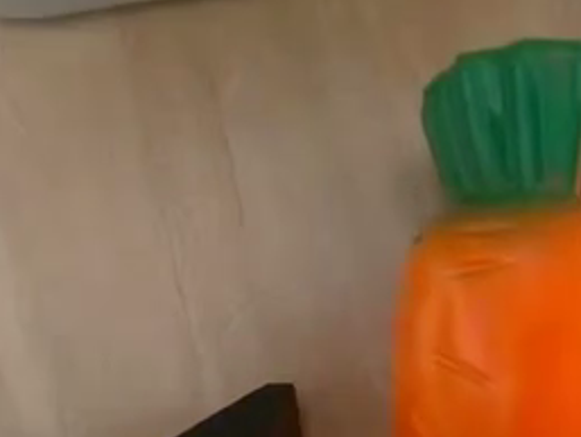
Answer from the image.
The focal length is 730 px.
Q: Under 4 centimeters from the camera, the orange carrot seen at [541, 426]? (Y/N)
A: N
Q: Depth of pixel [129, 261] from the viewer? Tell me briefly.
A: Maybe 10.8 centimeters.
Q: What's the camera's distance to pixel [87, 1]? Tell me briefly.
A: Roughly 11.5 centimeters.
Q: Find the depth of pixel [16, 155]. Tell me briefly.
A: Estimated at 11.3 centimeters.
Q: Distance of pixel [344, 132] from the lens? Tell me briefly.
A: It's roughly 11.1 centimeters from the lens.
Q: Where along the depth axis is pixel [313, 420], counting from the camera? Tell me briefly.
A: Roughly 10.2 centimeters from the viewpoint.
Q: For this image, determine the depth of pixel [322, 166]. Tell me briefly.
A: It's roughly 11.0 centimeters from the lens.
